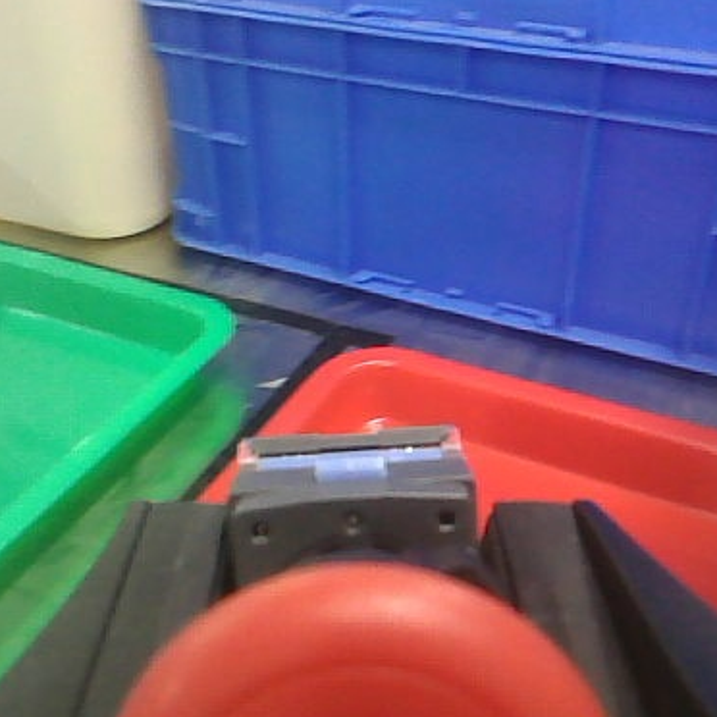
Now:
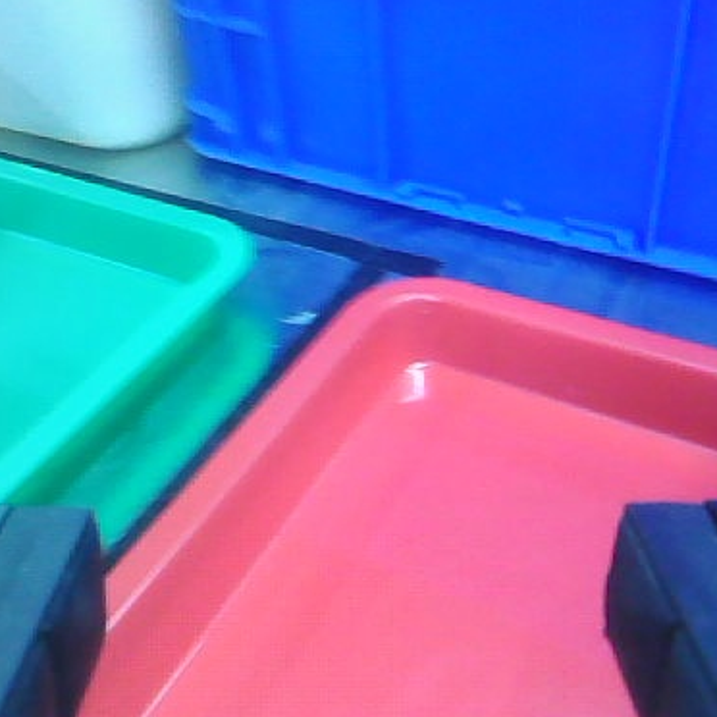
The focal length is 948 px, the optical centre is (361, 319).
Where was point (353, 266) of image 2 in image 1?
[317, 340]
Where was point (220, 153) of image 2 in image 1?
[201, 243]
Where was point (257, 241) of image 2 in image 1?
[236, 319]
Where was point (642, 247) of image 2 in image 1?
[560, 326]
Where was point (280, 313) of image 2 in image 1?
[253, 379]
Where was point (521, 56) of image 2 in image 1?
[461, 169]
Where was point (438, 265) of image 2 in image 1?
[390, 339]
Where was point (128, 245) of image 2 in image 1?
[123, 320]
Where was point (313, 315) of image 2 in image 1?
[283, 380]
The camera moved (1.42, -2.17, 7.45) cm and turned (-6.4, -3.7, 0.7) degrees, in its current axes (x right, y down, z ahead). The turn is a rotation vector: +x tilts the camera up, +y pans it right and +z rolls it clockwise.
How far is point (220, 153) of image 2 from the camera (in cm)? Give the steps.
In image 1: (201, 243)
Lens distortion: small
Without the rotation = (201, 243) rotated by (6.4, 3.7, -0.7) degrees = (260, 138)
Shift in x = 260 - 220 = 40 px
Pixels from centre = 260 - 361 = -101 px
Depth = (focal length · move right - pixels from centre · move ahead) / shift = (948 · 1.42 - (-101) · 7.45) / 40 = (1346.16 - (-752.45)) / 40 = 2098.61 / 40 = 52.5 cm
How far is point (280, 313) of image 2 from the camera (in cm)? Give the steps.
In image 1: (253, 379)
Lens distortion: small
Without the rotation = (253, 379) rotated by (6.4, 3.7, -0.7) degrees = (315, 274)
Shift in y = 274 - 313 = -39 px
Pixels from centre = 274 - 319 = -45 px
Depth = (focal length · move down - pixels from centre · move ahead) / shift = (948 · (-2.17) - (-45) · 7.45) / (-39) = (-2057.16 - (-335.25)) / (-39) = -1721.91 / (-39) = 44.2 cm
